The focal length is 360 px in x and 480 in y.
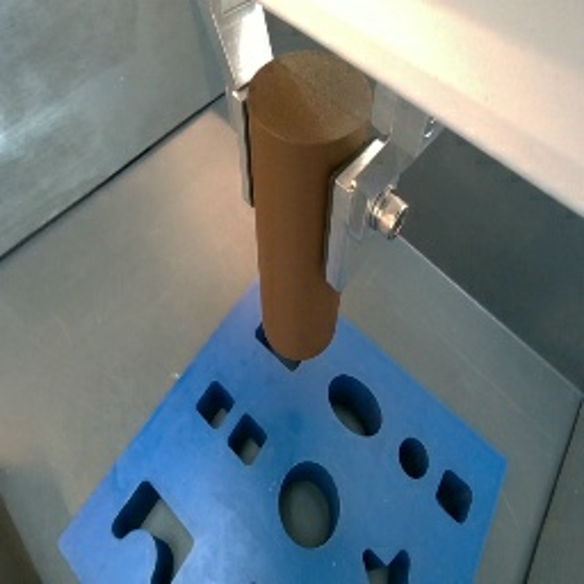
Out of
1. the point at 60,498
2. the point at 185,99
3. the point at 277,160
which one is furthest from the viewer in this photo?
the point at 185,99

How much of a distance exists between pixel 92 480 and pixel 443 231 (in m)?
0.38

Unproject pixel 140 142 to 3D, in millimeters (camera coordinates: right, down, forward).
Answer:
(-185, -143, 452)

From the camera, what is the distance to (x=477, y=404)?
334 millimetres

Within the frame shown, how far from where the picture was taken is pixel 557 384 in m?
0.34

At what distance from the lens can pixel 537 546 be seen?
285 mm

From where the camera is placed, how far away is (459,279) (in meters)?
0.39

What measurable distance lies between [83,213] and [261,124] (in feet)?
1.26

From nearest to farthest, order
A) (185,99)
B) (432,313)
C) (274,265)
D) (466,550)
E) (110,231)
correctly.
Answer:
1. (274,265)
2. (466,550)
3. (432,313)
4. (110,231)
5. (185,99)

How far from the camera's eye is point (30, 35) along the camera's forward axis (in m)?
0.39

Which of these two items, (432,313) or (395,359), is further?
(432,313)

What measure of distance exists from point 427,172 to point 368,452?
220 mm

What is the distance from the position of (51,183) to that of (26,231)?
49 millimetres

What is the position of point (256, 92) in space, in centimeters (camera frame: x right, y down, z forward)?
(-0.9, -4.9, 11.5)

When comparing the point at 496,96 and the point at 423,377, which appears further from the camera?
the point at 423,377

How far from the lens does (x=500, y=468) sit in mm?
261

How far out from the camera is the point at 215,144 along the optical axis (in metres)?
0.47

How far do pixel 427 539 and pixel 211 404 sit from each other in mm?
177

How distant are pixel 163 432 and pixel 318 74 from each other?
223 millimetres

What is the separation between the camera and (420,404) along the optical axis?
28.0cm

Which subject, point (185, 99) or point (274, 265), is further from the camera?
point (185, 99)

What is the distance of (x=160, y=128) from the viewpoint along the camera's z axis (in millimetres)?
466

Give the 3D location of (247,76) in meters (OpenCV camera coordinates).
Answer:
(-0.013, -0.057, 0.124)
